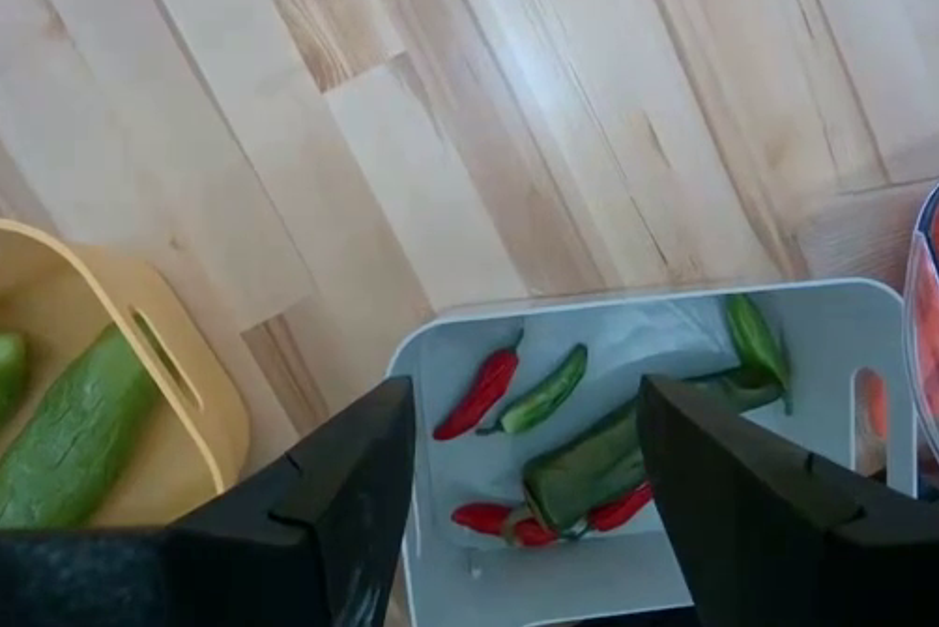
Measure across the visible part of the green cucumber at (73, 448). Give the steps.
Real size ~ 4.3 cm
Endpoints: (30, 419), (117, 478)
Size in pixels = sqrt((117 - 30)**2 + (478 - 419)**2) = 105 px
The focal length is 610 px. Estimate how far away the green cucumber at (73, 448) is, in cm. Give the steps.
Distance from the camera = focal length * real size / size in pixels = 610 * 4.3 / 105 = 25.0 cm
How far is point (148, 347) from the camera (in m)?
0.218
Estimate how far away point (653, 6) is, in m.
0.279
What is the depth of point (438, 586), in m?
0.251
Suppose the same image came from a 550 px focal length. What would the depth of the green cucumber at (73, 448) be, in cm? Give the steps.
Distance from the camera = focal length * real size / size in pixels = 550 * 4.3 / 105 = 22.5 cm
